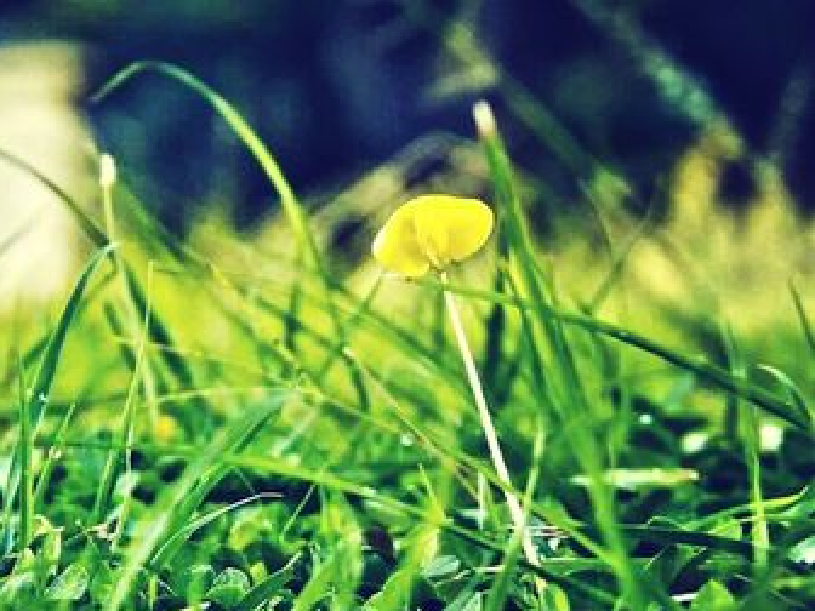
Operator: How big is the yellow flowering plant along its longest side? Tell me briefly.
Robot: About 60 mm.
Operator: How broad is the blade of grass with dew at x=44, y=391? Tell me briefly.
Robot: Looks like 4 mm.
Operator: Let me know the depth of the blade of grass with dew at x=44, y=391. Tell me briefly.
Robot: Approximately 428 mm.
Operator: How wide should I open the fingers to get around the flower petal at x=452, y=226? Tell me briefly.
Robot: I'd put it at 13 mm.
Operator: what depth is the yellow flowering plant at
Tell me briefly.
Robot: That's 407 mm.
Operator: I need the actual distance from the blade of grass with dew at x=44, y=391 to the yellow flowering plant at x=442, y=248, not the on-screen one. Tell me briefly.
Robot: That's roughly 72 mm.
